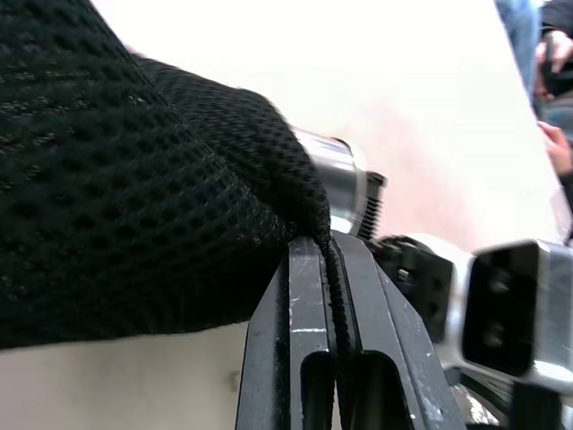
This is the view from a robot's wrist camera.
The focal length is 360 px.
1. How far away from the viewer does the spot at (121, 318) sit?
[A] 0.075 m
[B] 0.154 m
[C] 0.037 m
[D] 0.018 m
A
2. depth from camera for the spot at (102, 272)
[A] 0.026 m
[B] 0.064 m
[C] 0.041 m
B
3. What's the distance to the spot at (536, 315) from the camera position?
[A] 0.096 m
[B] 0.165 m
[C] 0.283 m
[D] 0.485 m
A
4. i need the depth for the black drawstring pouch at (135, 179)
[A] 0.043 m
[B] 0.089 m
[C] 0.062 m
[D] 0.128 m
C
